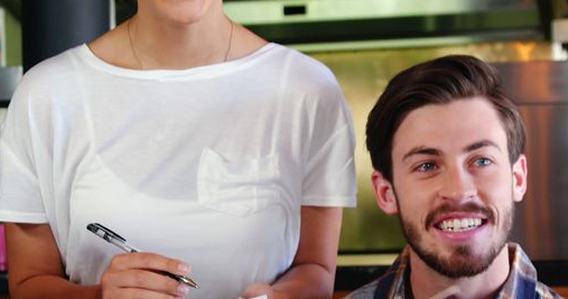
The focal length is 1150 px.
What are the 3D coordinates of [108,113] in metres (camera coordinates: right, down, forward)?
(-0.25, -0.05, 1.66)

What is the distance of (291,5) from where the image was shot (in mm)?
4786

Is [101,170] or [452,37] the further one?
[452,37]

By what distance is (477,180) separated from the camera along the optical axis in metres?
1.58

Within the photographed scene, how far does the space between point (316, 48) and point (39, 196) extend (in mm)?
3648

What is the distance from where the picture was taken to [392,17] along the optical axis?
4818 mm

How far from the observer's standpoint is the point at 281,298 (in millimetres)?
1567

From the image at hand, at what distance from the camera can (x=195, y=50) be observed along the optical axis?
167cm

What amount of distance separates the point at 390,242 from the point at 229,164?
11.8 ft

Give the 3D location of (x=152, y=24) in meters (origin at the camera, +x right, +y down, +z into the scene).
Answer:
(-0.18, -0.18, 1.66)

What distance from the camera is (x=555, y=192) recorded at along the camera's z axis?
434cm

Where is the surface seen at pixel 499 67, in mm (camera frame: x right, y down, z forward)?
(865, -331, 4581)

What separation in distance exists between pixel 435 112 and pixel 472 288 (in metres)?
0.26

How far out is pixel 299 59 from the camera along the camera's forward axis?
1.70 meters

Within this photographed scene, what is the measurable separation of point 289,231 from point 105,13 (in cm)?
186

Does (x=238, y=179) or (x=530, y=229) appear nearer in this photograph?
(x=238, y=179)

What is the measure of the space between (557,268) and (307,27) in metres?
2.49

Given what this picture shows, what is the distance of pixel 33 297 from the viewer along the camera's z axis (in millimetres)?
1645

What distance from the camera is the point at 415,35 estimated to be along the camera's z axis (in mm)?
4911

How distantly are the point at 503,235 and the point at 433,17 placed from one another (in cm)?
332

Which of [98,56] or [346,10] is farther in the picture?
[346,10]
